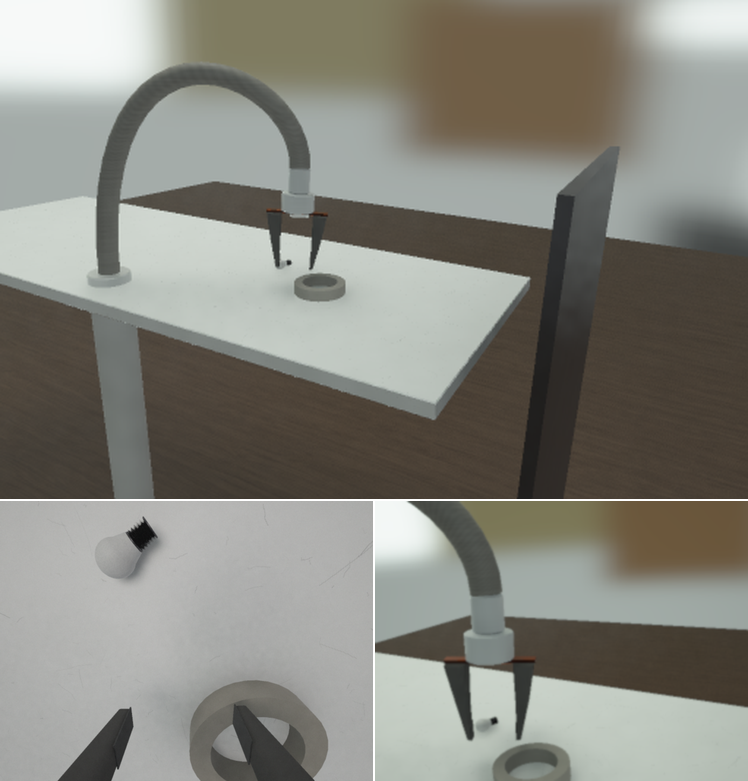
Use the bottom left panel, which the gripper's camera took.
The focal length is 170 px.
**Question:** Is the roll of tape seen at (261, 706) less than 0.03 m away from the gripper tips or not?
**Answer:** No

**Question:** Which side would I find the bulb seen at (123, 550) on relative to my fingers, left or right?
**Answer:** Left

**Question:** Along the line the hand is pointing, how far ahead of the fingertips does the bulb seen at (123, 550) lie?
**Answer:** 0.017 m

